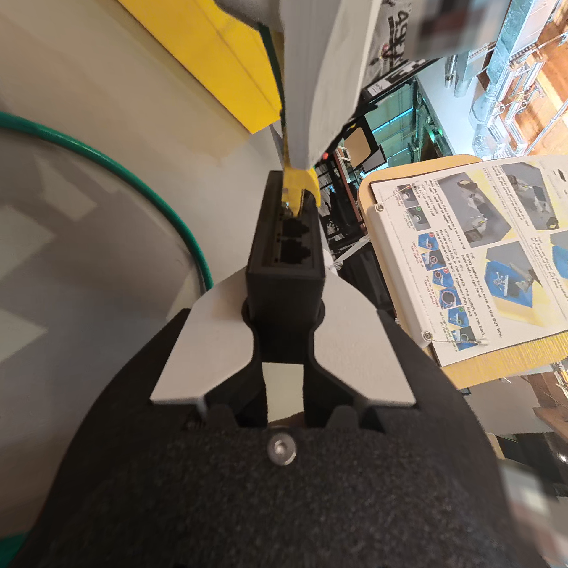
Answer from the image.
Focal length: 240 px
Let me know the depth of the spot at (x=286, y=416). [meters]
0.212 meters
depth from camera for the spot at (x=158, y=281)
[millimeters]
145 millimeters
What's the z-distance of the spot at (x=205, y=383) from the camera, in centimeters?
6.6 centimeters
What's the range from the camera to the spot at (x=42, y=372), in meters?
0.089 meters
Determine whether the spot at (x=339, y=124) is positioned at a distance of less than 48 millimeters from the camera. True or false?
false
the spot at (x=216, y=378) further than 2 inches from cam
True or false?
true
